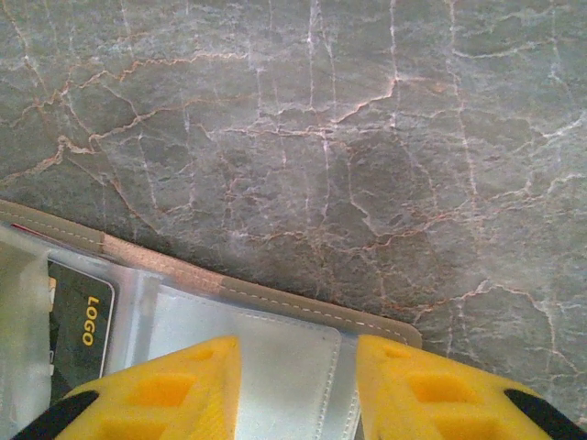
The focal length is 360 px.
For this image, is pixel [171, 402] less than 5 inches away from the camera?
Yes.

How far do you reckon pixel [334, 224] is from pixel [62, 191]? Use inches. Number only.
3.6

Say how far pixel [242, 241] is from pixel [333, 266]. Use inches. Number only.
1.1

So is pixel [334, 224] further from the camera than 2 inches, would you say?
Yes.

